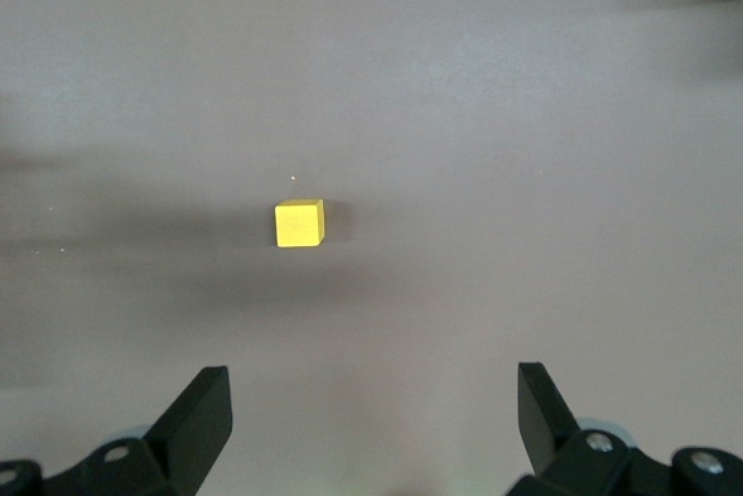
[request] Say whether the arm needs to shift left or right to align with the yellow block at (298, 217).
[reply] left
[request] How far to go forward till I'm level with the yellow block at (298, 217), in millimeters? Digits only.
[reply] 401
